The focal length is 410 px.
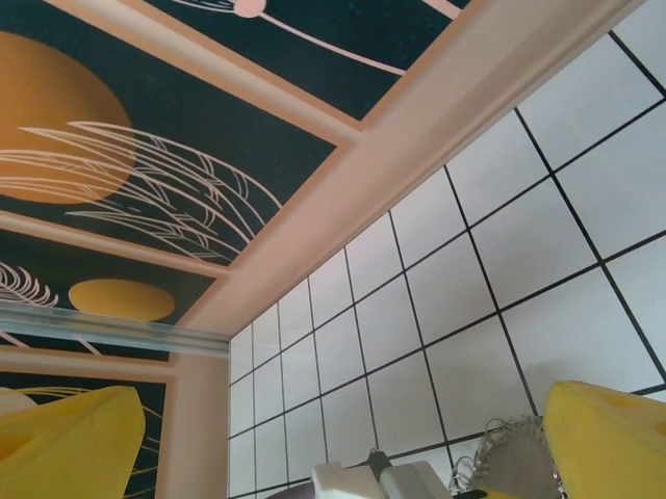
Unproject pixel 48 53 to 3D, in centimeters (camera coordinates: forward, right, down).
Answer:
(36.9, -25.7, -18.1)

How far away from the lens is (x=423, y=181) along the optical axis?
52.9cm

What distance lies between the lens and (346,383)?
21.68 inches

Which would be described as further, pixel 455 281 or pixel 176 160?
pixel 176 160

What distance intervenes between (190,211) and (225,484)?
1.744ft

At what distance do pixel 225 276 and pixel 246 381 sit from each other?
0.215m

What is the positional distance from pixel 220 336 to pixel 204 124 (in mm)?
569

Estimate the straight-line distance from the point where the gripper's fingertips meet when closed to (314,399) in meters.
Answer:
0.534

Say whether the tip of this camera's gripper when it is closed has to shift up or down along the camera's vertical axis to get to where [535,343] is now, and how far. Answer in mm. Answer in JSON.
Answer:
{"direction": "down", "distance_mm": 45}

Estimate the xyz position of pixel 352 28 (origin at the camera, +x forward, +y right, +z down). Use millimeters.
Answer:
(383, 18, -211)

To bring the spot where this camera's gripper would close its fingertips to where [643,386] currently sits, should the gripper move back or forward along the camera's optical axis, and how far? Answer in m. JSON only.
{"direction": "forward", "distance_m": 0.199}

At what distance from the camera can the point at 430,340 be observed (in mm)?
456

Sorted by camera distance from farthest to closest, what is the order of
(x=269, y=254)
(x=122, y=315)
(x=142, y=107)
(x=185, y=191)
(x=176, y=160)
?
(x=122, y=315)
(x=269, y=254)
(x=185, y=191)
(x=176, y=160)
(x=142, y=107)

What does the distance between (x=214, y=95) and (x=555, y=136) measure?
343mm

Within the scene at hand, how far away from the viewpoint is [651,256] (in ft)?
1.010

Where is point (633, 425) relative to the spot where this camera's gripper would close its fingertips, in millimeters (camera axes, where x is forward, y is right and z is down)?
(-25, 48, -5)

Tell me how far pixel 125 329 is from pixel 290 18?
2.231ft

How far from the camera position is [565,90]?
0.398 m

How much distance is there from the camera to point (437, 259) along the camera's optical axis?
18.77 inches

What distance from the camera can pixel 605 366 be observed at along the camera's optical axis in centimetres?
31.4

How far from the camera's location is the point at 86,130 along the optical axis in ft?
1.443

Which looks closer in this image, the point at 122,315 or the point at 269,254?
the point at 269,254

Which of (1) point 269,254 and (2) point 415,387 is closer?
(2) point 415,387

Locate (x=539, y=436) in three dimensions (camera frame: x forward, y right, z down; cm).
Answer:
(33.9, 17.2, 15.2)

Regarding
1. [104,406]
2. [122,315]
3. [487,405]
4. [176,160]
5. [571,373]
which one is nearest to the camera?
[104,406]

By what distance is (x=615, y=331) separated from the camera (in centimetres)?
31.5

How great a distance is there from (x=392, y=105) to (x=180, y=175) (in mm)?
270
